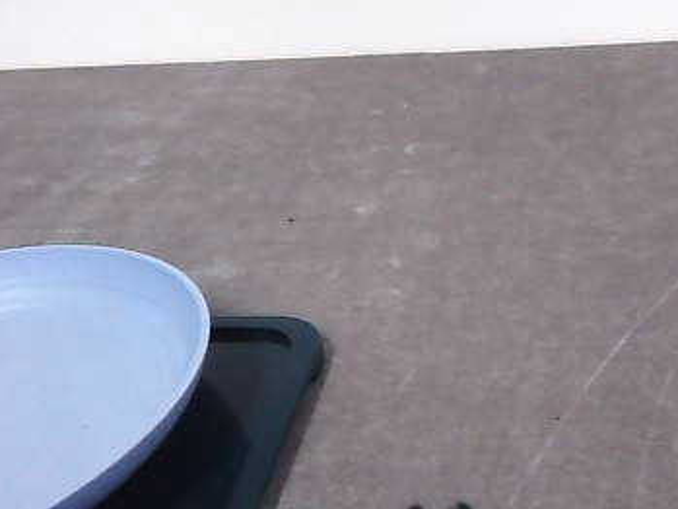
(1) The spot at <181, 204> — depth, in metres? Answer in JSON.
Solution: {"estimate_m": 0.508}
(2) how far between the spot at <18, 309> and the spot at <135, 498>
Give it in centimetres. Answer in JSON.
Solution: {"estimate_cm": 13.4}
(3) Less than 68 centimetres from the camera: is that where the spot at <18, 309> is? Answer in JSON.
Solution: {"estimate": true}
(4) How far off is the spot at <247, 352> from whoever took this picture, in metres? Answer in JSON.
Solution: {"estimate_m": 0.364}
